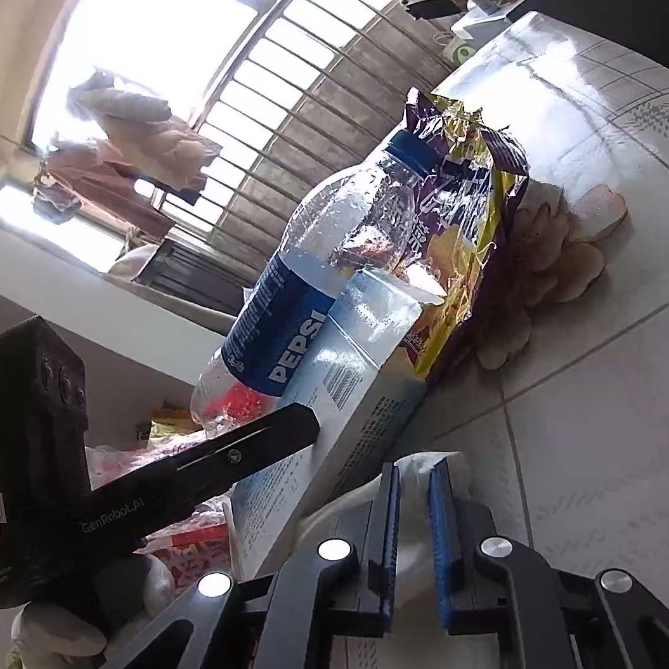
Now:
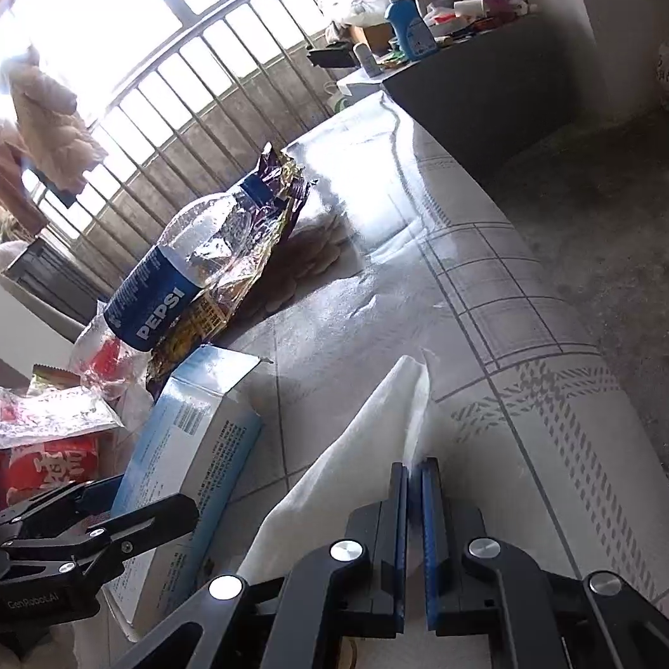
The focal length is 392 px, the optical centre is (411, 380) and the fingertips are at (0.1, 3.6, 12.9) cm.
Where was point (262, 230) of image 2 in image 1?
[438, 211]
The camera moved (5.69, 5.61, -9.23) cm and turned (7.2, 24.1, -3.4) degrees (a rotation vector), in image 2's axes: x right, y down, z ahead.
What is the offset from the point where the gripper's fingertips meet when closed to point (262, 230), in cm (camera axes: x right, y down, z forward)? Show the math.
Same point in image 1: (438, 211)
Lens distortion: too large to triangulate
Estimated depth ≈ 29.7 cm
Right of the camera ≈ -12.6 cm
Down from the camera ≈ -12.7 cm
From the fingertips = (right, down, depth) - fingertips = (-12.6, -12.7, 29.7) - (0.1, 3.6, 12.9) = (-12.7, -16.3, 16.8) cm
Between the fingers? no
